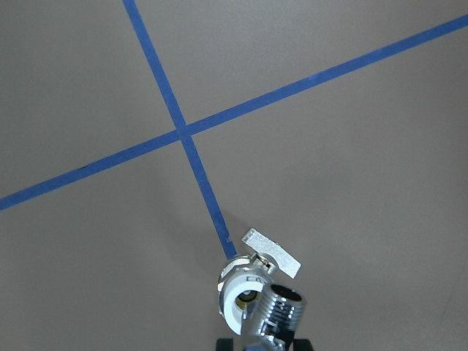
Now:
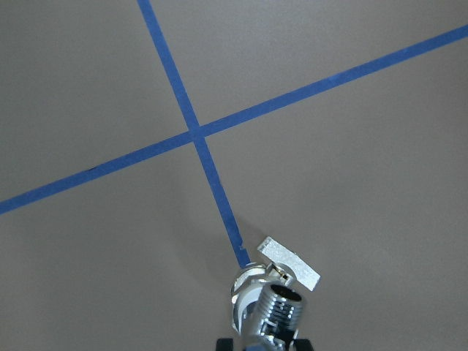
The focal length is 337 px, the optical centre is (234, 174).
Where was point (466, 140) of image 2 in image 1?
[437, 135]
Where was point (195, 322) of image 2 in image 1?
[185, 312]
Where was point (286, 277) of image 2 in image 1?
[269, 266]
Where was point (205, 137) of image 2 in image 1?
[192, 136]
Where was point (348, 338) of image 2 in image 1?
[329, 322]
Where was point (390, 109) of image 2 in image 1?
[366, 106]
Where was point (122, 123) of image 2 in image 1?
[111, 123]
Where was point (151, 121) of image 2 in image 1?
[140, 121]
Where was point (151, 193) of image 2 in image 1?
[140, 190]
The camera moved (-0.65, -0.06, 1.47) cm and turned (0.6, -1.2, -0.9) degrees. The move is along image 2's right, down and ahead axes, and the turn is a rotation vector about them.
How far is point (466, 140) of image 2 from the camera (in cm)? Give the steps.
Match in image 1: (437, 135)
Lens distortion: small
Corrected for the turn = (437, 135) rotated by (-0.6, 1.2, 0.9) degrees = (447, 141)
Disparity in x = 447 − 466 = -19 px
Pixels from centre = 447 − 234 = 213 px
Depth = (focal length × move right − pixels from centre × move ahead) / disparity = (337 × (-0.65) − 213 × 1.47) / (-19) = (-219.05 − 313.11) / (-19) = -532.16 / (-19) = 28.0 cm
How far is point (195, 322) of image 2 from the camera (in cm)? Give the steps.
Match in image 1: (185, 312)
Lens distortion: small
Corrected for the turn = (185, 312) rotated by (-0.6, 1.2, 0.9) degrees = (190, 315)
Disparity in y = 315 − 322 = -7 px, too small to triangulate
Estimated depth ≈ 28.0 cm
